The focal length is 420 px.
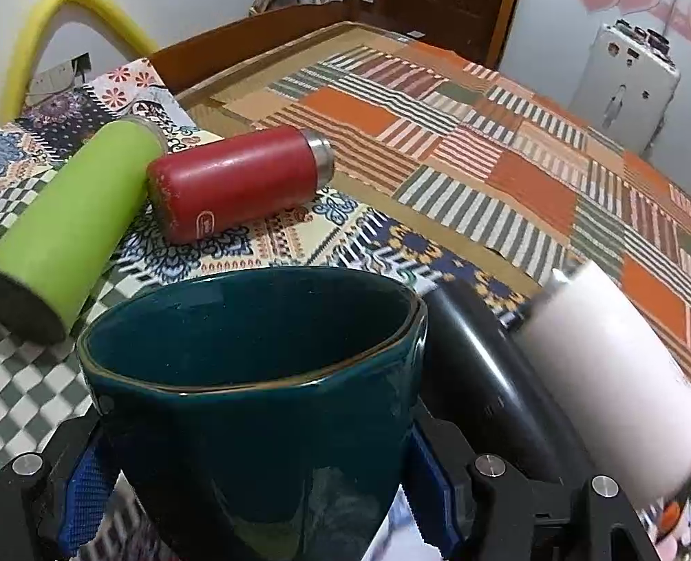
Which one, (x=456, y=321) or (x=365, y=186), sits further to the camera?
(x=365, y=186)

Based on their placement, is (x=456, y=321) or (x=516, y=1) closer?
(x=456, y=321)

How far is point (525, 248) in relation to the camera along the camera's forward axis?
0.62m

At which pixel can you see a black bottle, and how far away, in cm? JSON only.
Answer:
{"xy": [495, 370], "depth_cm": 18.0}

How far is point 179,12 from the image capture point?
1.28 metres

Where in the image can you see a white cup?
(619, 384)

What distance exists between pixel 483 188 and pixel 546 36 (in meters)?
1.49

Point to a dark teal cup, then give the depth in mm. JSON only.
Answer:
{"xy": [261, 425], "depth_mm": 66}

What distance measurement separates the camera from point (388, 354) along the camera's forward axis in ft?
0.25

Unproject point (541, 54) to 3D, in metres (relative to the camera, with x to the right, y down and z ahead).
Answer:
(0.981, -1.030, 1.657)

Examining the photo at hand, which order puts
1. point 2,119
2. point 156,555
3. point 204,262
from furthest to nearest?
point 2,119
point 204,262
point 156,555

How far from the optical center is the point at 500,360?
0.605ft

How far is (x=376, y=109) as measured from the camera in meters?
0.82

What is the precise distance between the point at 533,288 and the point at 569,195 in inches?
12.91

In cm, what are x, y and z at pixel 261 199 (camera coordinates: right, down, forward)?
(-5.5, -5.3, 27.4)

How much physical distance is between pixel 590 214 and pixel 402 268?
2.125 feet

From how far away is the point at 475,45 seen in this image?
2.30 metres

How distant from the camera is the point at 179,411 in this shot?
0.209 feet

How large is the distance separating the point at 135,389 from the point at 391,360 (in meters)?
0.05

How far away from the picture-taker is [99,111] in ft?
1.80
